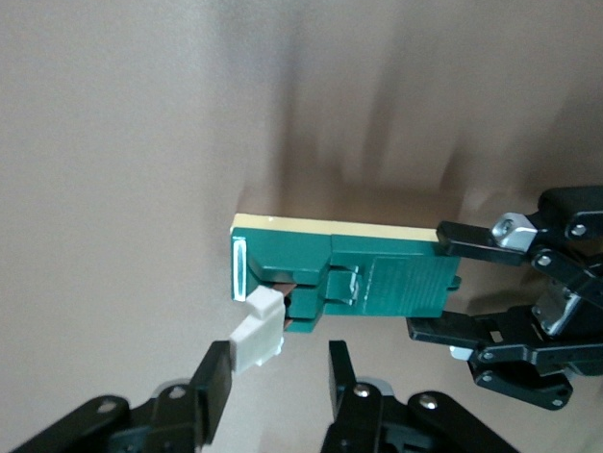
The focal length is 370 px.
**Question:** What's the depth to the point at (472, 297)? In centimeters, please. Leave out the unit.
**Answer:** 24

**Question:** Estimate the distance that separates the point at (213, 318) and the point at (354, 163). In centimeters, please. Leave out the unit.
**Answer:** 13

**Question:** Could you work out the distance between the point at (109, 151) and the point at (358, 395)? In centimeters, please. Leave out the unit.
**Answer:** 17

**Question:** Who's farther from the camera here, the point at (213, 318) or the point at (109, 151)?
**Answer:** point at (213, 318)

